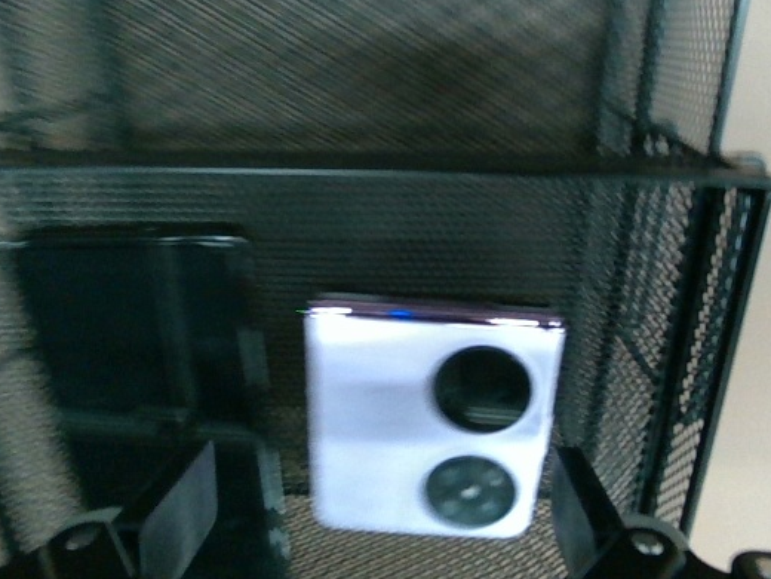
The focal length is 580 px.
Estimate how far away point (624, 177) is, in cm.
14.3
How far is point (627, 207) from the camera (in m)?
0.235
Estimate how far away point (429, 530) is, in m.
0.197
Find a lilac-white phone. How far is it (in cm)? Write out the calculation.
Location: (438, 416)
Edges: (306, 410), (552, 428)
Size in the image = √((552 − 306)² + (428 − 410)²) = 247 px
Real size ≈ 7.8 cm
Distance from the camera = focal length × real size ÷ size in the image = 580 × 7.8 ÷ 247 = 18.3 cm
